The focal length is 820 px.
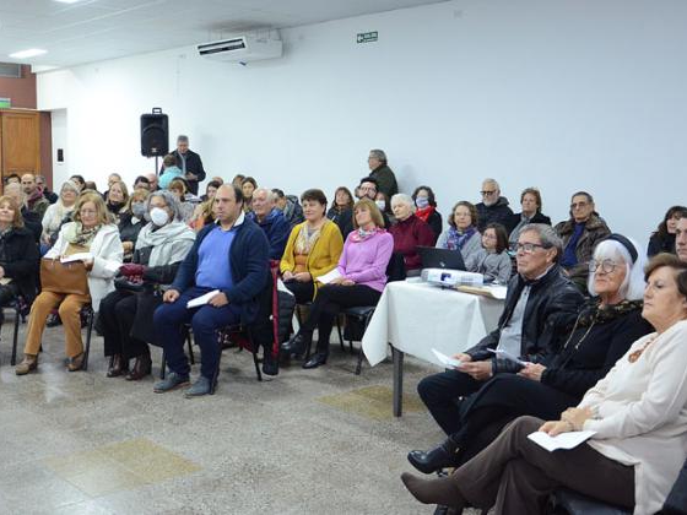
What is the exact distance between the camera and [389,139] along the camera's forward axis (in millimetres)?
9377

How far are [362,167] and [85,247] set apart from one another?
15.7 feet

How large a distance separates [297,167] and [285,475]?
24.3ft

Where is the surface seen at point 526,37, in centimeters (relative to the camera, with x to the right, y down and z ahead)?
(176, -212, 792)

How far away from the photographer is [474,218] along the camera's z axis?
6240 mm

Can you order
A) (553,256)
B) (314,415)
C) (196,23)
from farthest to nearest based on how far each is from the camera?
(196,23) > (314,415) > (553,256)

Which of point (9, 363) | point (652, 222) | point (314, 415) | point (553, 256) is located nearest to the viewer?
point (553, 256)

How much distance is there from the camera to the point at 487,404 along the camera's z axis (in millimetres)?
2982

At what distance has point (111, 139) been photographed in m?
14.1

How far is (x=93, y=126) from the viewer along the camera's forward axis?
14.5m

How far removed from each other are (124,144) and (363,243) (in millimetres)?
9253

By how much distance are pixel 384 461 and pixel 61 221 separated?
15.2ft

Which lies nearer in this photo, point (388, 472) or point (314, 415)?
point (388, 472)

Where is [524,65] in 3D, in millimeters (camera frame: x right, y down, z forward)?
(1745, -1852, 7948)

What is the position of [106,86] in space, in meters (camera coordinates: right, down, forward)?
(-4.08, -2.94, 14.04)

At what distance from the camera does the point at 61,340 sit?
6204mm

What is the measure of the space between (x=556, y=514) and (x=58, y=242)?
4133mm

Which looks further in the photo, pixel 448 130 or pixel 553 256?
pixel 448 130

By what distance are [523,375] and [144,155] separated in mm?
9988

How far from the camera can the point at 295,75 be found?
1044 cm

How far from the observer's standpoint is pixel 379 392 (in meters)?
4.82

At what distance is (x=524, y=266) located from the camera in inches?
132

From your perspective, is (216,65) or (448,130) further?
(216,65)
